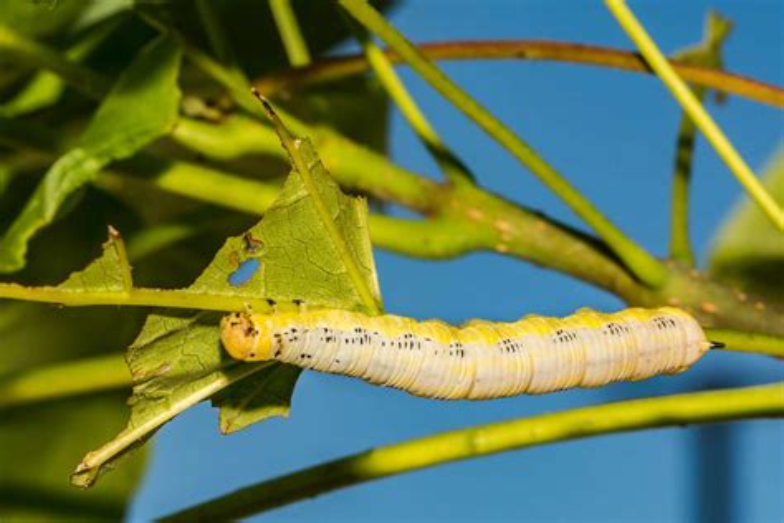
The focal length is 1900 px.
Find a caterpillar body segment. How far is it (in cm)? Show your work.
Pixel: (473, 348)
Opposite edges: (225, 345), (705, 351)
Size in pixels = √((705 - 225)² + (351 - 345)²) = 480 px
True size ≈ 5.0 cm
Depth = focal length × true size / size in pixels = 1900 × 5.0 / 480 = 19.8 cm
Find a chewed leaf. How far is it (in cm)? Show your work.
Pixel: (278, 275)
Opposite edges: (90, 484), (354, 199)
Size in pixels = √((354 - 90)² + (484 - 199)²) = 388 px
True size ≈ 4.0 cm
Depth = focal length × true size / size in pixels = 1900 × 4.0 / 388 = 19.6 cm
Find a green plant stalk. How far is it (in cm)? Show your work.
Pixel: (687, 138)
Opposite edges: (674, 257), (713, 12)
Size in pixels = √((713 - 674)² + (257 - 12)²) = 248 px
True size ≈ 3.4 cm
Depth = focal length × true size / size in pixels = 1900 × 3.4 / 248 = 26.0 cm
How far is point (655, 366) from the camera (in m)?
0.210
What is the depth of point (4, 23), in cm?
26.4
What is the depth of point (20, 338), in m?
0.335
